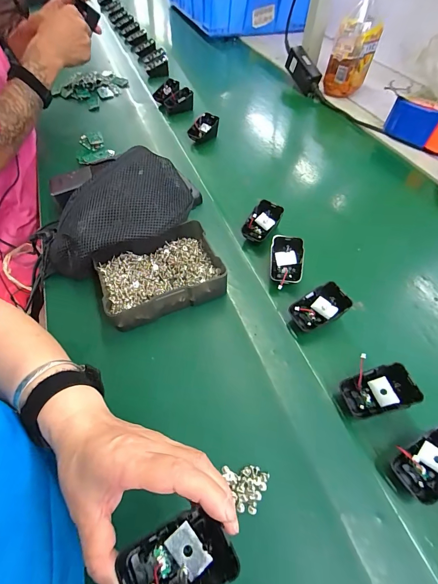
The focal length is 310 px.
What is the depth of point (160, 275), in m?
0.411
